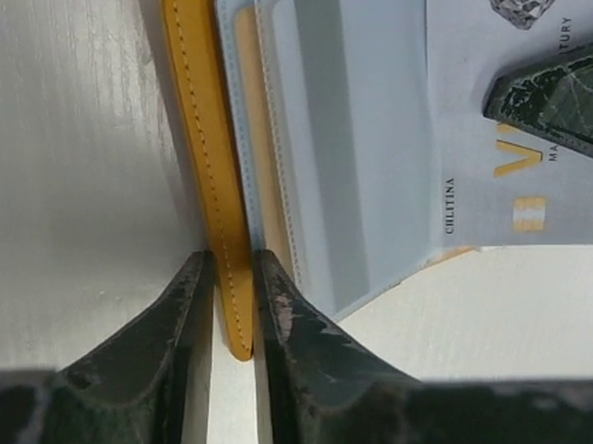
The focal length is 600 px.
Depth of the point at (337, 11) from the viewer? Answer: 134 mm
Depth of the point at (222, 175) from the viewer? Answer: 138 mm
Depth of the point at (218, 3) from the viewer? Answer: 120 mm
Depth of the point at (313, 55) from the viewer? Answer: 134 mm
